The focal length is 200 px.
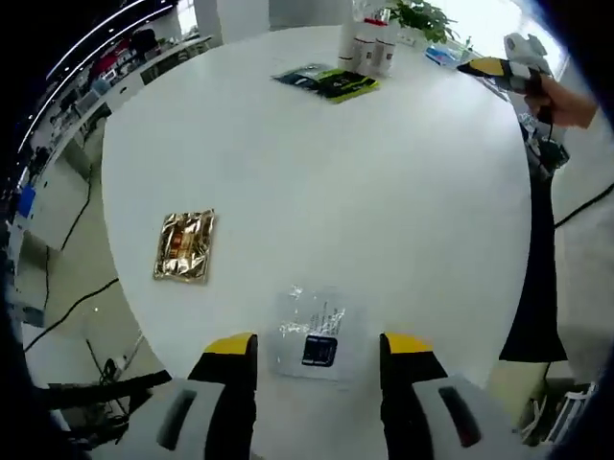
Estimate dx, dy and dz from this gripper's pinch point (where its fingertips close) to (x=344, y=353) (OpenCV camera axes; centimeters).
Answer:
(2.3, 2.6, 0.2)

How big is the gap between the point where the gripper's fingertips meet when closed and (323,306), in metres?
0.017

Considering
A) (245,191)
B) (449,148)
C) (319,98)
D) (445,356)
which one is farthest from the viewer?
(319,98)

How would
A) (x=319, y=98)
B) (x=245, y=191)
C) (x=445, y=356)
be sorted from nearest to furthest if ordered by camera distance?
(x=445, y=356) < (x=245, y=191) < (x=319, y=98)

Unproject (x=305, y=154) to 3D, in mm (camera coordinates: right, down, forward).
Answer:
(-11, -89, 189)

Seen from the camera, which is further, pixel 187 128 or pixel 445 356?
pixel 187 128

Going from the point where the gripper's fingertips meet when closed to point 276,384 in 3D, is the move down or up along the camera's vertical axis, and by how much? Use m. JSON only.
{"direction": "down", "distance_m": 0.049}

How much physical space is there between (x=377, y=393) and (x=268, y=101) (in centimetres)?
35.5

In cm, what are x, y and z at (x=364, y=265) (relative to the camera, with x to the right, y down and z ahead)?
(3.6, 1.7, 14.9)

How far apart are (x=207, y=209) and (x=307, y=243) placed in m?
0.098

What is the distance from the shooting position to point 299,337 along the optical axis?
0.130 m

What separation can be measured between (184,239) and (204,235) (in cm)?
2.2

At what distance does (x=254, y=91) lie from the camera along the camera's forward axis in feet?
0.812

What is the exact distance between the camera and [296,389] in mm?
115

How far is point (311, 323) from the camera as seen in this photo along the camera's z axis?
5.26 inches

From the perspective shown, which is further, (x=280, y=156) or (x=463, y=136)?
(x=463, y=136)

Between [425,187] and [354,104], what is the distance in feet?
0.513

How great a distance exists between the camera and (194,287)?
139mm

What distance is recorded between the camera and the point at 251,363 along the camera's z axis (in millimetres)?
83

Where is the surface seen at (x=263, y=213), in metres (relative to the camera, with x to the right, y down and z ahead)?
(-0.044, -0.025, 0.164)

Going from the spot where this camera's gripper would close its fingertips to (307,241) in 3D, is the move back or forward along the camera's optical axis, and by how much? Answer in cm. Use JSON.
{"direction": "forward", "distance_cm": 3.1}

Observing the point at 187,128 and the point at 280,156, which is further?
the point at 187,128

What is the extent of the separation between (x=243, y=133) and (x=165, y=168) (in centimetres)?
10.8

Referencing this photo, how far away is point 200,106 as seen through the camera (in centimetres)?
23.9

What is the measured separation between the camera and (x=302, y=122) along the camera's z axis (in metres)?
0.211

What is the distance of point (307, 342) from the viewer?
0.128 m

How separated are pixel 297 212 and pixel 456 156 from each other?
22.4 centimetres
